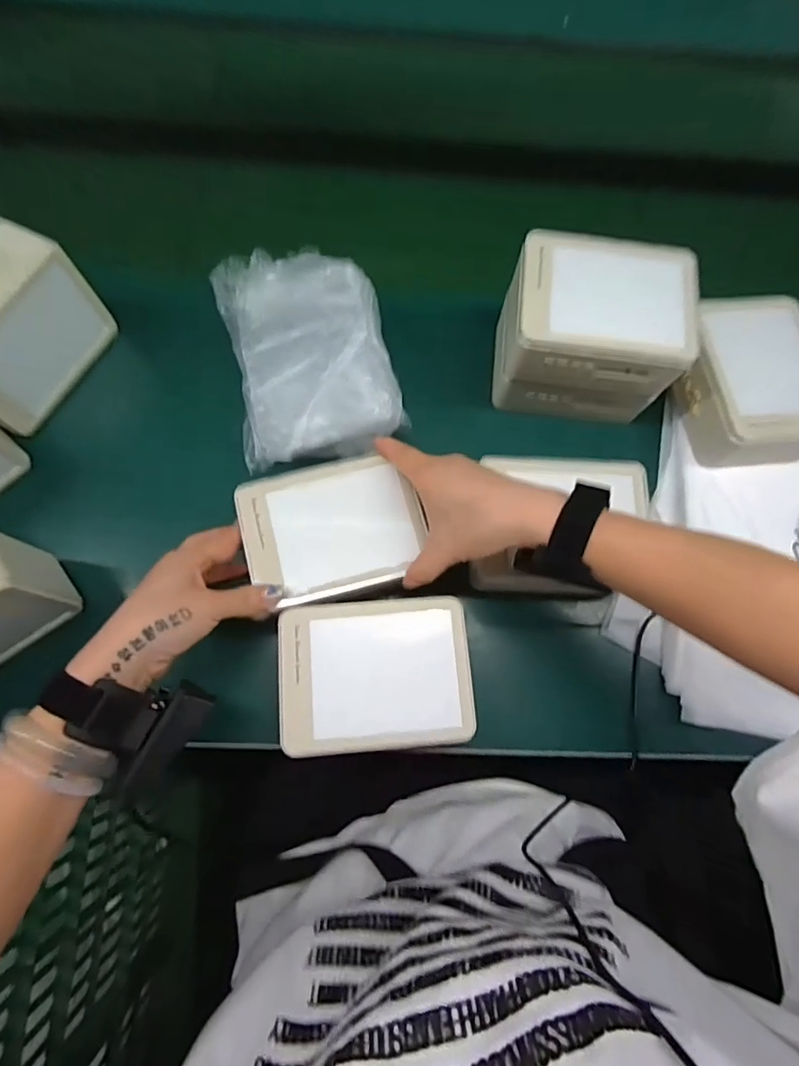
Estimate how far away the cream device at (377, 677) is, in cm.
38.2
